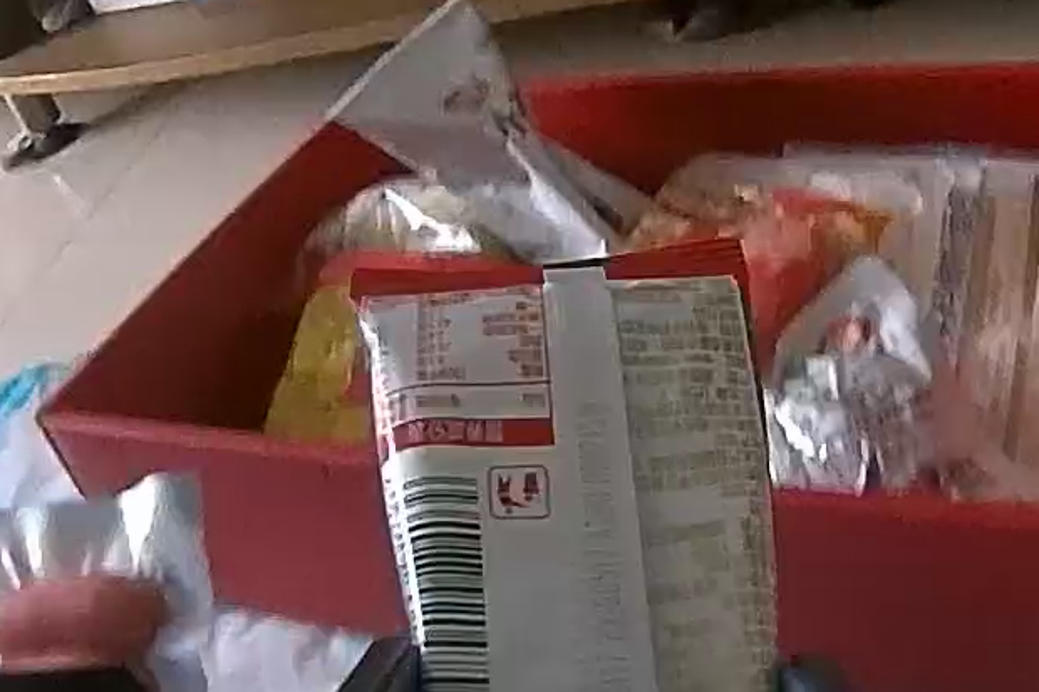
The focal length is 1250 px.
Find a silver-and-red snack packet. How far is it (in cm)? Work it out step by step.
Location: (585, 563)
Edge pixels: (421, 653), (774, 637)
Span in the image = sqrt((774 - 421)**2 + (653 - 637)**2) = 353 px
True span ~ 3.9 cm
Distance = focal length * true span / span in the image = 1250 * 3.9 / 353 = 13.8 cm
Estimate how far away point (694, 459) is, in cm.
14.4
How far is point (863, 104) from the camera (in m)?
0.365
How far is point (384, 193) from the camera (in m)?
0.389
